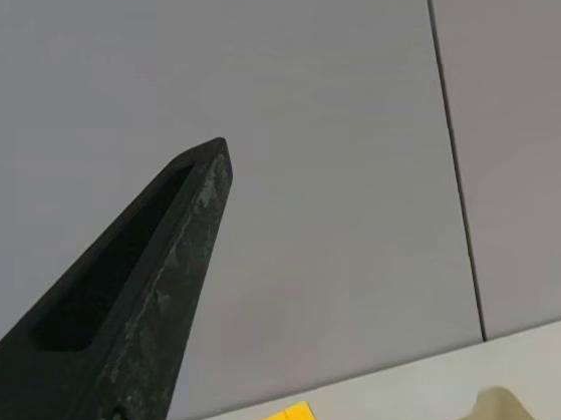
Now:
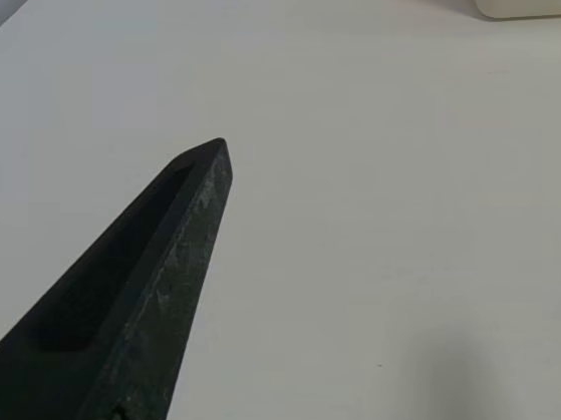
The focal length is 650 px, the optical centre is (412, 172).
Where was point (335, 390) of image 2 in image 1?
out of view
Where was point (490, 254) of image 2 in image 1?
out of view
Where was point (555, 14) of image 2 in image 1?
out of view
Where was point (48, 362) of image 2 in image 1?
on the gripper
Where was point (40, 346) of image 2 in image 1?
on the gripper
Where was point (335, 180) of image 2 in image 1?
out of view
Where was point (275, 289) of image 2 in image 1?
out of view
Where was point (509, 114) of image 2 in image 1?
out of view
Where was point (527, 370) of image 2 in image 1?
out of view
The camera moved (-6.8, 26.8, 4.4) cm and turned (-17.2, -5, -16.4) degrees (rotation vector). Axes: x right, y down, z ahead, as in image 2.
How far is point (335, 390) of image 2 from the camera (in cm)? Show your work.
Same point in image 1: out of view, so can't triangulate
Estimated depth ≈ 20.1 cm
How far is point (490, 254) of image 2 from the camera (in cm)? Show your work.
Same point in image 1: out of view, so can't triangulate
Estimated depth ≈ 24.1 cm
